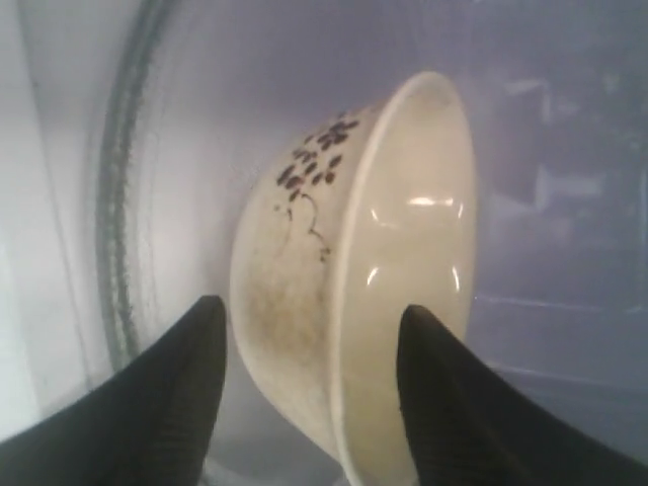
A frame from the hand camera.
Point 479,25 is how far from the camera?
31.4 cm
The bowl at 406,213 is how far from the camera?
19.0 cm
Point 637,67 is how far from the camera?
29.4 cm
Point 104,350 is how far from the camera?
12.4 cm
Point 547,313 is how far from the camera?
35.5 cm
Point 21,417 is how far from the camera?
10.7 cm
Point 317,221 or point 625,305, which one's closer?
point 317,221
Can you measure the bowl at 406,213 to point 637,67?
20.3 cm
